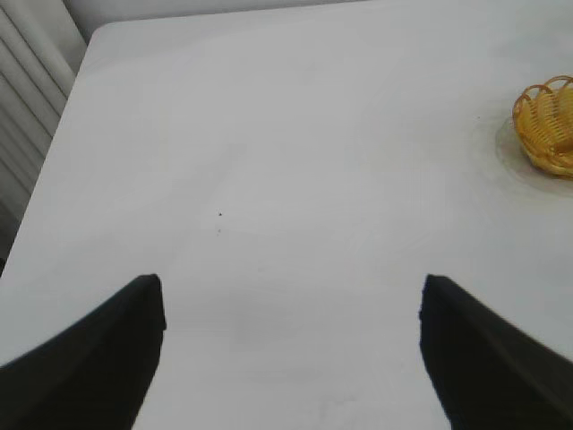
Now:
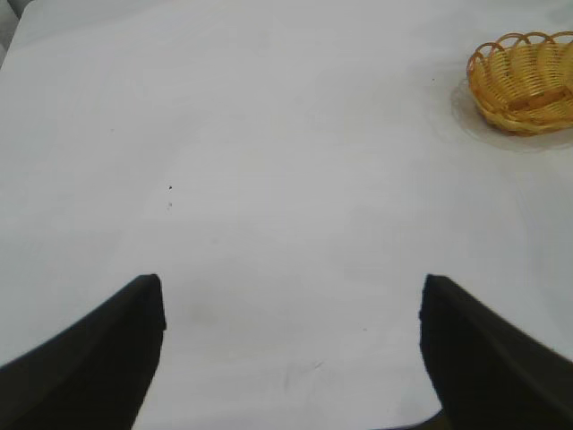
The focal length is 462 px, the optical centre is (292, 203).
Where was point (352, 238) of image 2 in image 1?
[390, 273]
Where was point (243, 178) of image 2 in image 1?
[287, 207]
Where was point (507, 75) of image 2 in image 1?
[554, 117]
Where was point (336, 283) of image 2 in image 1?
[372, 316]
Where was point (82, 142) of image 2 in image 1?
[140, 165]
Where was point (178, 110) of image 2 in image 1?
[229, 138]
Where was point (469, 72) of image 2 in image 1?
[515, 114]
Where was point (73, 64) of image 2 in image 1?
[136, 91]
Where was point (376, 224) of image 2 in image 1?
[414, 260]
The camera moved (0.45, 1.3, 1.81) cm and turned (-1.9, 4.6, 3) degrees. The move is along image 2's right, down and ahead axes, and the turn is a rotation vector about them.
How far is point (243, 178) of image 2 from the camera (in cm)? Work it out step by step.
Match in image 1: (287, 207)
Lens distortion: small
With the camera's turn undone = (287, 207) rotated by (1.9, -4.6, -3) degrees = (250, 193)
Disparity in y = 193 − 178 = 15 px
Pixels from centre = 193 − 203 = -10 px
Depth = (focal length × move down − pixels from centre × move ahead) ÷ disparity = (462 × 1.3 − (-10) × 1.81) ÷ 15 = (600.6 − (-18.1)) ÷ 15 = 618.7 ÷ 15 = 41.2 cm
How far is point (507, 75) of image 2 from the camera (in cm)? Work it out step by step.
Match in image 1: (554, 117)
Lens distortion: small
With the camera's turn undone = (554, 117) rotated by (1.9, -4.6, -3) degrees = (504, 93)
Disparity in y = 93 − 75 = 18 px
Pixels from centre = 93 − 203 = -110 px
Depth = (focal length × move down − pixels from centre × move ahead) ÷ disparity = (462 × 1.3 − (-110) × 1.81) ÷ 18 = (600.6 − (-199.1)) ÷ 18 = 799.7 ÷ 18 = 44.4 cm
